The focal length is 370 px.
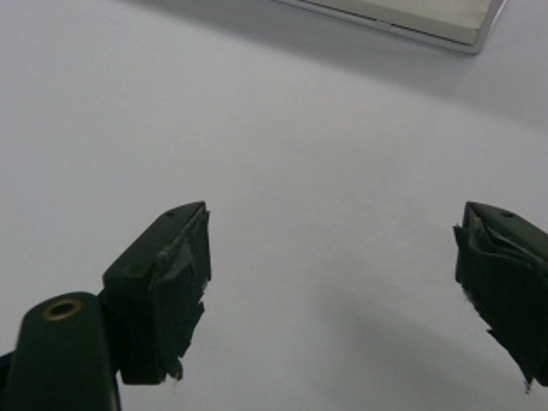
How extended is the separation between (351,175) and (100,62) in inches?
7.14

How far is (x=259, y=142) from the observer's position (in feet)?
0.634

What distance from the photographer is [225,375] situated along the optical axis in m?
0.136

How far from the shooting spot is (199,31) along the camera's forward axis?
0.251m

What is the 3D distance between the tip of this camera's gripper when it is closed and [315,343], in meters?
0.052

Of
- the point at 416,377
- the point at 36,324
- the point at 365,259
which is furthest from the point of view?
the point at 365,259

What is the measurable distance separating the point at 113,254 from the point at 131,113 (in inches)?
3.45

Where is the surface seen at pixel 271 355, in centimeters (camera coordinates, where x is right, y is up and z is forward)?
(-0.1, -5.5, 13.8)

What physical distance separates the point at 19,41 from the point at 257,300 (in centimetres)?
25.4

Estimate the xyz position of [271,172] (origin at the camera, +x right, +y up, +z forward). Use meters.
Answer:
(-0.001, 0.016, 0.183)

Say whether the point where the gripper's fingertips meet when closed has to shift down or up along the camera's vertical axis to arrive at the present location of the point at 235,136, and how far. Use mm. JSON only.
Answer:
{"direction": "up", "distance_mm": 43}

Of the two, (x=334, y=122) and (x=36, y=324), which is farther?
(x=334, y=122)

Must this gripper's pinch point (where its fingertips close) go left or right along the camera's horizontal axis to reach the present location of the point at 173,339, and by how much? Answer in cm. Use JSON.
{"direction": "left", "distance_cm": 3.7}

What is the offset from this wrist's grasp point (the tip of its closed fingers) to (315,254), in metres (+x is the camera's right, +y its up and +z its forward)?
(0.000, -0.014, 0.045)

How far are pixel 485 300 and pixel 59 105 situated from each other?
24.1 centimetres

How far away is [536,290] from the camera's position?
6.7 centimetres

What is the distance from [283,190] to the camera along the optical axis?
17.6cm

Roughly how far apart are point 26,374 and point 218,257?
10.8cm

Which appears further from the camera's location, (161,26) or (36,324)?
(161,26)

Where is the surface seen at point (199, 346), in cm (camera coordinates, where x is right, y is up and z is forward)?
(-2.8, -5.3, 14.3)

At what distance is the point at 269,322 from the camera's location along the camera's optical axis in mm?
144

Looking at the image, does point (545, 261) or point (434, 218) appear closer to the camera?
point (545, 261)

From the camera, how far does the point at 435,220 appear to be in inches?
6.19

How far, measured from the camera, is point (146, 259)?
7.3cm

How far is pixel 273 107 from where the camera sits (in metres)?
0.206

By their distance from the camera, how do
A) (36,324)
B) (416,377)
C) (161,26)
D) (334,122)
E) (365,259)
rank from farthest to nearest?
(161,26) > (334,122) > (365,259) > (416,377) > (36,324)
